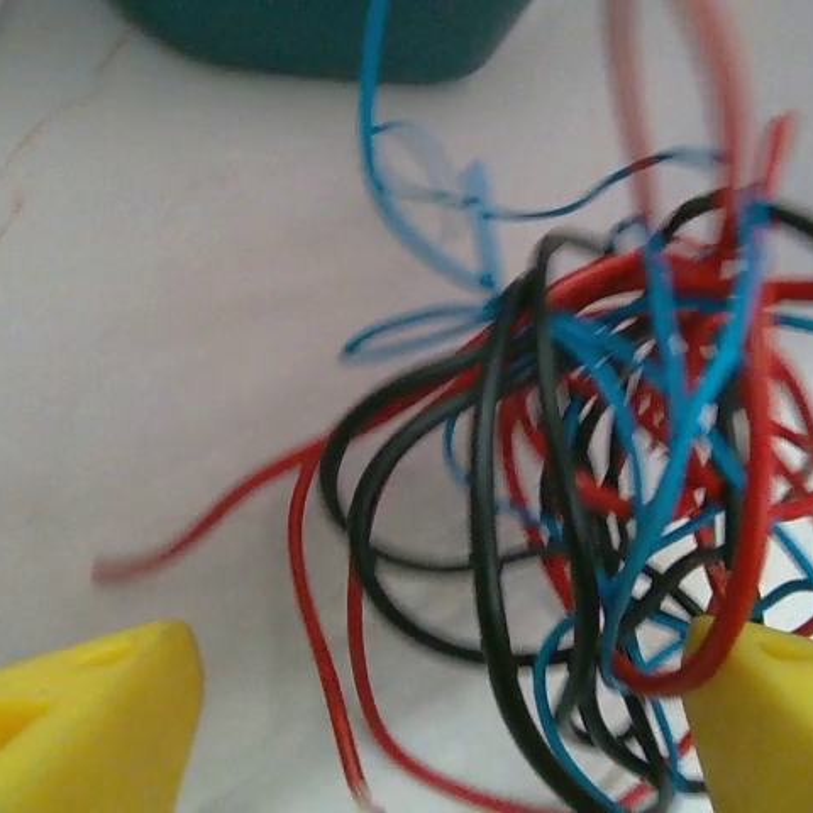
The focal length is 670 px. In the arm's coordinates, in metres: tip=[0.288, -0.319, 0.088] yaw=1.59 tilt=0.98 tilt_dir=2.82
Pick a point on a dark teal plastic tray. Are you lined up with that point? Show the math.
Dark teal plastic tray: at (437, 41)
Where the gripper would land if lowered straight down: (306, 682)
Gap right in the image: about 0.020 m
Gap up in the image: about 0.189 m
Image right, in the arm's axes = (cos(yaw), sin(yaw)) = (cos(1.59), sin(1.59)) = (-0.019, 1.000)
Image up, in the arm's axes = (-sin(yaw), cos(yaw)) = (-1.000, -0.019)
Move = gap right * image right + gap up * image up = 0.020 * (-0.019, 1.000) + 0.189 * (-1.000, -0.019) = (-0.189, 0.016) m
Target = tip + move = (0.288, -0.319) + (-0.189, 0.016) = (0.099, -0.303) m
Length of the move = sqrt((-0.189)^2 + 0.016^2) = 0.190 m
Lined up (within 0.02 m)? 0.190 >= 0.02, so no
